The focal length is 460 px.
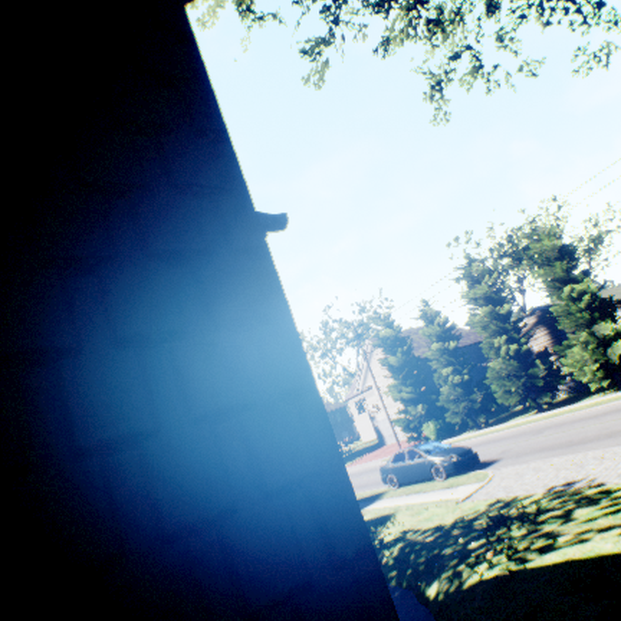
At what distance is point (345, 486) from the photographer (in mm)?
1647

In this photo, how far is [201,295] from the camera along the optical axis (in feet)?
5.54

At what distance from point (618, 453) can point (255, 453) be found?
14377 mm

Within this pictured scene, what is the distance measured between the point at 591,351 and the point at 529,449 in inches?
397

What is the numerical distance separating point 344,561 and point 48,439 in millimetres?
982

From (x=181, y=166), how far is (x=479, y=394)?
1386 inches

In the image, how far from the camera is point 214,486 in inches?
57.0

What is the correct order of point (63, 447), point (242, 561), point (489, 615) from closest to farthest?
point (63, 447) → point (242, 561) → point (489, 615)

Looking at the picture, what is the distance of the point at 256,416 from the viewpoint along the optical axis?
5.25ft

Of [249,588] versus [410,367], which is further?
[410,367]

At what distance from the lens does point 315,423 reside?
1693 millimetres

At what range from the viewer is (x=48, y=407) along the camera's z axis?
1.33 meters

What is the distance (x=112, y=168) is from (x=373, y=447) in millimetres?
53761

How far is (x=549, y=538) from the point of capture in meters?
8.71

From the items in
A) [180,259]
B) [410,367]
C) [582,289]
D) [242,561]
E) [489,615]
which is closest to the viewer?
[242,561]

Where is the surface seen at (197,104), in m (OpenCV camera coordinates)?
(-0.50, -0.92, 2.06)

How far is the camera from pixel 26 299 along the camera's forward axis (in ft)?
4.66

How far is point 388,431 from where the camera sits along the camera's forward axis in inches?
1982

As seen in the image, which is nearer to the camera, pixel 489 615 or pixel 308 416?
pixel 308 416

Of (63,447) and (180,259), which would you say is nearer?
(63,447)

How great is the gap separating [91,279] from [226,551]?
94 centimetres

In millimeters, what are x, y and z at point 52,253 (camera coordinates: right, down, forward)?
(-814, -182, 1509)

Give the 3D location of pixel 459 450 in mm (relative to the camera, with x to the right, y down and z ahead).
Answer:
(6156, 5759, 18732)
